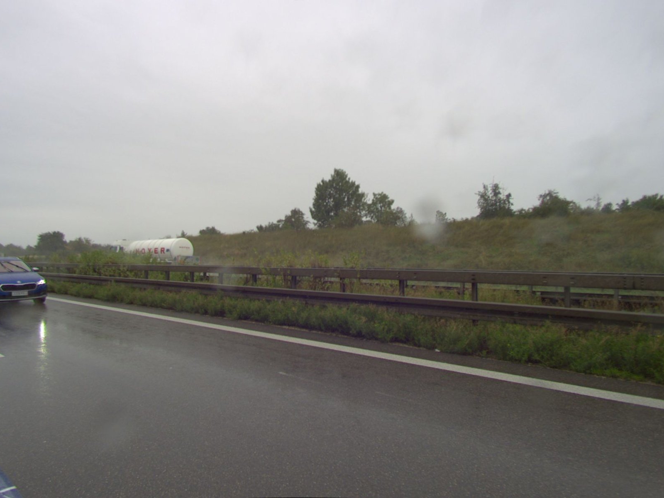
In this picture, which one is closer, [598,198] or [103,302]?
[103,302]

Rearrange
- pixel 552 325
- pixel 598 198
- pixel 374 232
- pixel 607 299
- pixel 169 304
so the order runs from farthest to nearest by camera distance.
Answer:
pixel 598 198 > pixel 374 232 > pixel 169 304 > pixel 607 299 > pixel 552 325

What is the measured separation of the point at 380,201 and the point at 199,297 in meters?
59.8

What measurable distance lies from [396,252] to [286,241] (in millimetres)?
16636

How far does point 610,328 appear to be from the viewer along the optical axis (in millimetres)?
5513

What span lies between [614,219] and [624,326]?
3159 centimetres

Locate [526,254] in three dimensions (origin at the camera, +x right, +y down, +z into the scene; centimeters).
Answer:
(1368, 37, 3047)

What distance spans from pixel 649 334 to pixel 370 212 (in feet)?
209

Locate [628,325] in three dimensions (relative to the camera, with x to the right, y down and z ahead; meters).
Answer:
(3.66, 0.92, 5.43)

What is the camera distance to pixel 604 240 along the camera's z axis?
29105 millimetres

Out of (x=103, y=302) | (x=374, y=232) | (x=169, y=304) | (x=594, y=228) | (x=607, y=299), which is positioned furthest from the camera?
(x=374, y=232)

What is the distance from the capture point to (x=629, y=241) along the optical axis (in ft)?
92.8

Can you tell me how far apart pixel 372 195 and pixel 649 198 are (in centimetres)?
4104

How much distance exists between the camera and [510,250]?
31695mm

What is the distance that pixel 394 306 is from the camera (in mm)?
7424

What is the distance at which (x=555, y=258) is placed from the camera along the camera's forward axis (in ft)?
92.8

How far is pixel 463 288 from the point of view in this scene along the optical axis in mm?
8968

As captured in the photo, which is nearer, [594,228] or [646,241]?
[646,241]

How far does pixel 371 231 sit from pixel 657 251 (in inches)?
952

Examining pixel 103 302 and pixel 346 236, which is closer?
pixel 103 302

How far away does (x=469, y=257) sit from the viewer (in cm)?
3259

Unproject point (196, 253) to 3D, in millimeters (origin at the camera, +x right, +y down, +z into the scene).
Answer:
(-11370, 358, 34073)

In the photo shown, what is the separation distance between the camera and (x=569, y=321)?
5.83 metres
